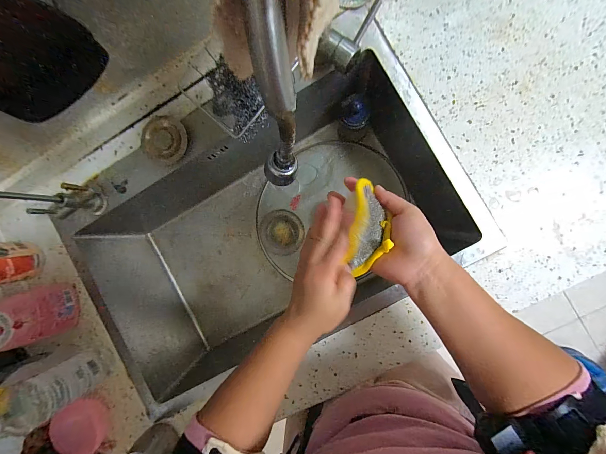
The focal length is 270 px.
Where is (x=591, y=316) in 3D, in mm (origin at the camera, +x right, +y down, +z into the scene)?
(1120, 349, 1059)

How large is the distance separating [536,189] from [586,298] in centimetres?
105.4

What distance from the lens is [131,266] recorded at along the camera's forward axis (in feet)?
1.925

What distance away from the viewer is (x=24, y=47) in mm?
207

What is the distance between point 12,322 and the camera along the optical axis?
416 millimetres

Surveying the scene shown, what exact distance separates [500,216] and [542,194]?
67 mm

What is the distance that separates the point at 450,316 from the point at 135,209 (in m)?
0.675

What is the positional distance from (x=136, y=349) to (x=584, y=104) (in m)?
0.841

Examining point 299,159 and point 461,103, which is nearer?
point 461,103

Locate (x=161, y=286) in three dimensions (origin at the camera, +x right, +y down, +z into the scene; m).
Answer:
(-0.331, 0.139, 0.637)

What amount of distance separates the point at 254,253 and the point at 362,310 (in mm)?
324

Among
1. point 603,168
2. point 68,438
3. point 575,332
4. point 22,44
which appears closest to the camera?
point 22,44

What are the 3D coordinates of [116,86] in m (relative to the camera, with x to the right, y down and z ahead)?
(-0.290, -0.219, 0.425)

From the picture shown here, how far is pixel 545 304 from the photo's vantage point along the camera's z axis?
1119mm

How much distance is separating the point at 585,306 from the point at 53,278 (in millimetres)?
1686

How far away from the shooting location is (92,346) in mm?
511

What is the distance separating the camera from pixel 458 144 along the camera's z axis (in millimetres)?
421

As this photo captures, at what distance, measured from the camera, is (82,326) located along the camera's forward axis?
51.8 centimetres

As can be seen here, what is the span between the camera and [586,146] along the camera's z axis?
396 millimetres

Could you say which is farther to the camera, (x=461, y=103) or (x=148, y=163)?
(x=148, y=163)

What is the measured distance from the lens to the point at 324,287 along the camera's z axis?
300 millimetres

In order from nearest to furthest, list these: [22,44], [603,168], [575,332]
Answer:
[22,44], [603,168], [575,332]

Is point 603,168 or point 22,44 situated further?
point 603,168
